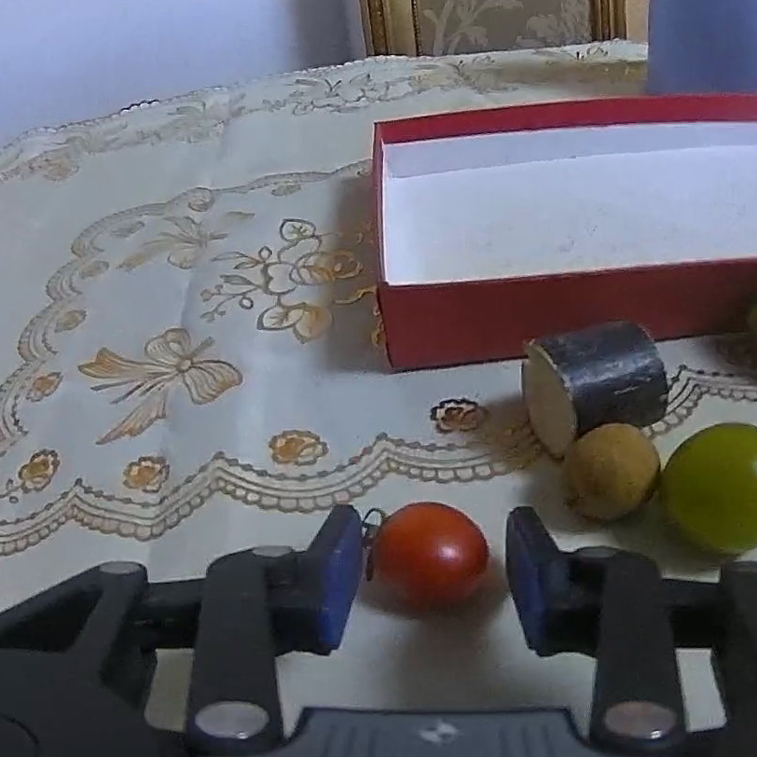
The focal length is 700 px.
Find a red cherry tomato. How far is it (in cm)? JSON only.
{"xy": [428, 551], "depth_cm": 15.7}
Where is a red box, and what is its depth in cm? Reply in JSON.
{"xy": [655, 210], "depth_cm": 32.7}
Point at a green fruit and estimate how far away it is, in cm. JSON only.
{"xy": [728, 484], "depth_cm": 15.5}
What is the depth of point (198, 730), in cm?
5.9
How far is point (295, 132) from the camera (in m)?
0.481
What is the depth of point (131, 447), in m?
0.221
